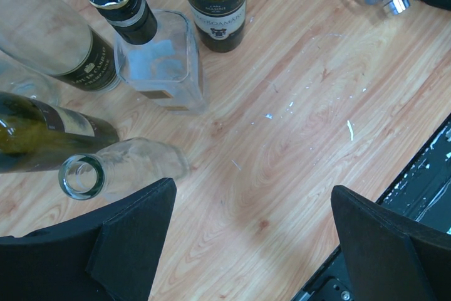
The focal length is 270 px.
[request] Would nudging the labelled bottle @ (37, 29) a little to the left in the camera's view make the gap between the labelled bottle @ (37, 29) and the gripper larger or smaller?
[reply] larger
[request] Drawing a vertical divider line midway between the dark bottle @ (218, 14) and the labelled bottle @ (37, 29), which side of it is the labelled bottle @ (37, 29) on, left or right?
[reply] left
